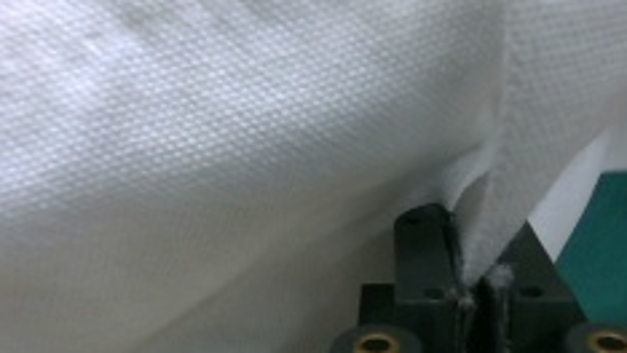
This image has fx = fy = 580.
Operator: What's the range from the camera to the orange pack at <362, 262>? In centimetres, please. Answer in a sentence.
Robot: This image doesn't seem to have an orange pack in it.
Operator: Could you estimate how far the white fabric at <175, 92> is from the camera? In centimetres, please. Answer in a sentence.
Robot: I'd say 8.0 cm.
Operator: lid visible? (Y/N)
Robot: N.
